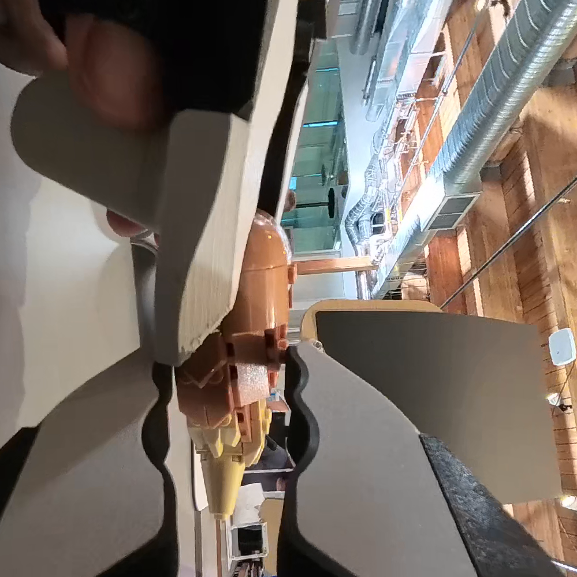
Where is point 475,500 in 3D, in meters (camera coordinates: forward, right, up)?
(0.079, 0.032, -0.037)

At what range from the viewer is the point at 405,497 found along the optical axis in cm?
7.7

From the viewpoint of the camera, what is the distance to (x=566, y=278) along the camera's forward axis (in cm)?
379.2

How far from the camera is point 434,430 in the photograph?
0.68m

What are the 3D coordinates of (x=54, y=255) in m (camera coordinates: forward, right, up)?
(0.209, -0.109, 0.014)

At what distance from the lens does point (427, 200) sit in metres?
5.06

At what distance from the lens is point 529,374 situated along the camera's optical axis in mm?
807

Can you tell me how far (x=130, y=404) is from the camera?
93 mm

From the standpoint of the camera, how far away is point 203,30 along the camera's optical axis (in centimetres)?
9.9

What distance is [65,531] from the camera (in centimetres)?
6.2

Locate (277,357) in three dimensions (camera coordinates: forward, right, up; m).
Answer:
(0.128, -0.004, -0.020)

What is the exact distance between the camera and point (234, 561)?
1.80 metres
